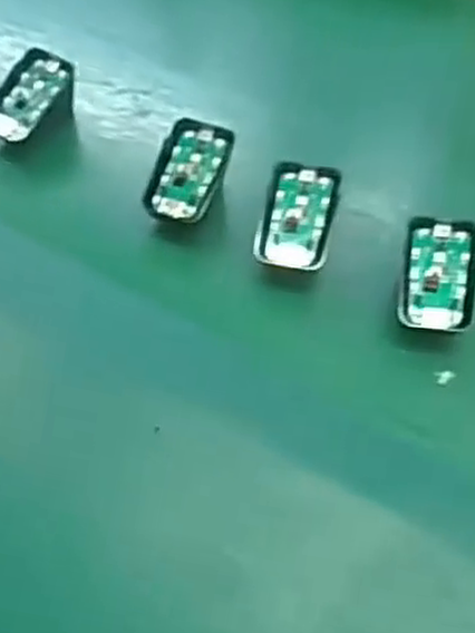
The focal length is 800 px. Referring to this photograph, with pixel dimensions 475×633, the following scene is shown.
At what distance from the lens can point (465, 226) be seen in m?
0.511

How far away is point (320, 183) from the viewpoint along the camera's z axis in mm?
530

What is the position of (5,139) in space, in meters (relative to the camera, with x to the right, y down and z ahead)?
(-0.166, -0.122, 0.575)

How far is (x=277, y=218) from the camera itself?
520 millimetres

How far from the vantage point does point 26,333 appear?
0.504m

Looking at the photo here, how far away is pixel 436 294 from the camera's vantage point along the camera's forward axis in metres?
0.493

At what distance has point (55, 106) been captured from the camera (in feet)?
1.926

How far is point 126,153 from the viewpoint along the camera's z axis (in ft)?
1.932

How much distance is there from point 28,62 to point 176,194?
0.159 metres

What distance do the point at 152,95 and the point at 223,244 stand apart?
0.150m

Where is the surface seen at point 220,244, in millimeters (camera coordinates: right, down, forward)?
(-14, -46, 557)

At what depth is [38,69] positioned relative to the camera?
58.8cm

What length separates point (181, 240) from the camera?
0.557m

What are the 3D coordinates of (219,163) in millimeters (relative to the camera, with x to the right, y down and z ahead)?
(-14, -97, 545)

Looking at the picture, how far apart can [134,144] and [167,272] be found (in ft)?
0.363
